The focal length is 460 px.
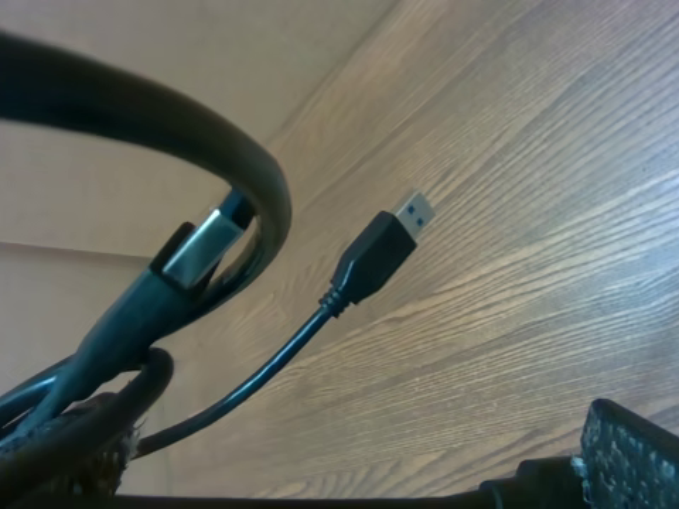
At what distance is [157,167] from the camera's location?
83.8cm

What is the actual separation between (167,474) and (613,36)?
1066 mm

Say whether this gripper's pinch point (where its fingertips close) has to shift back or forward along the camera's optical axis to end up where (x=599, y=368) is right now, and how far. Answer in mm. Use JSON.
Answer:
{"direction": "forward", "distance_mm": 287}

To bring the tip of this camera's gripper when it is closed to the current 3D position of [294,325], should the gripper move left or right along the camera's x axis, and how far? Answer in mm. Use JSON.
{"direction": "left", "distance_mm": 71}

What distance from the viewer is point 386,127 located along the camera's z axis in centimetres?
59.5

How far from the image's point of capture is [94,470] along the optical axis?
0.267 ft

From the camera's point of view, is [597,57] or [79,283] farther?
[79,283]

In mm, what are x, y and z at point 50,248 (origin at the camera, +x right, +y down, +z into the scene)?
(-647, -14, 1057)

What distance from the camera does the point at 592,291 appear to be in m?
0.391

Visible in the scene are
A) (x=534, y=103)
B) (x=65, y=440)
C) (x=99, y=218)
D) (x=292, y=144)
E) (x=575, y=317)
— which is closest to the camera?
(x=65, y=440)

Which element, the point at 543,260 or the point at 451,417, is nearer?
the point at 543,260

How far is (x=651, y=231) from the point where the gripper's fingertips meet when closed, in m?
0.370

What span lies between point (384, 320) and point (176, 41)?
448mm

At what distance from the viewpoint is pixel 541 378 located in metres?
0.418

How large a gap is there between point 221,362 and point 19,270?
0.512 metres

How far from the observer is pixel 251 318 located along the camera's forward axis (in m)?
0.797

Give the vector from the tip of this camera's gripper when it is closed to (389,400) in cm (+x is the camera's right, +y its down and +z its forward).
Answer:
(5.6, 14.3, 45.8)

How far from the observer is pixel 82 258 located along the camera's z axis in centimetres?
109.1

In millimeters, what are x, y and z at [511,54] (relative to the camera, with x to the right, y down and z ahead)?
(181, -210, 470)

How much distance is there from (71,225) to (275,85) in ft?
1.779

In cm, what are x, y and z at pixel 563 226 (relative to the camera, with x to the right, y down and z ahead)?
(20.8, -2.6, 41.4)

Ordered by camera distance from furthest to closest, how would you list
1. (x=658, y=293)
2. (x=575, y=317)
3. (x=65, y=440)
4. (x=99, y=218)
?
(x=99, y=218)
(x=575, y=317)
(x=658, y=293)
(x=65, y=440)

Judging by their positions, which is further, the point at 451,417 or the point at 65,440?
the point at 451,417

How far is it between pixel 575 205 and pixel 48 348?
3.335ft

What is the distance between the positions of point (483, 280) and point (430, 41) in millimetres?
301

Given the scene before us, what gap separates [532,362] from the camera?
425mm

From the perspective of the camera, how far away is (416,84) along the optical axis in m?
0.564
